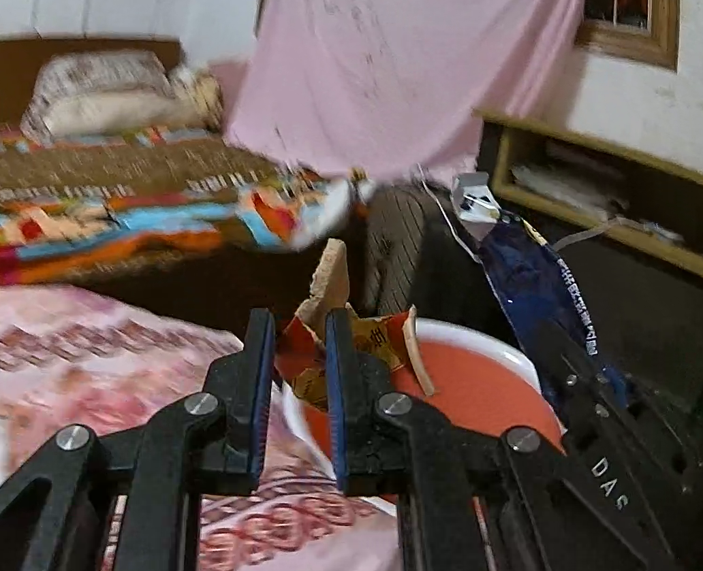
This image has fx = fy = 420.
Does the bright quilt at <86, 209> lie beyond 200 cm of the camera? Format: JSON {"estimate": false}
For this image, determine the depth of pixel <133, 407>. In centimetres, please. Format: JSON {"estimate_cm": 21.9}
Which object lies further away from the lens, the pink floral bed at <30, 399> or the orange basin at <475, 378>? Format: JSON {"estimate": "orange basin"}
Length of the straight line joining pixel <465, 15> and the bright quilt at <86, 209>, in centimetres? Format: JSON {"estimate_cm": 112.5}
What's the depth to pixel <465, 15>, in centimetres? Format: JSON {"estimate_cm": 97.9}
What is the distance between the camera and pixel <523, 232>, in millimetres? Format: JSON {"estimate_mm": 198}
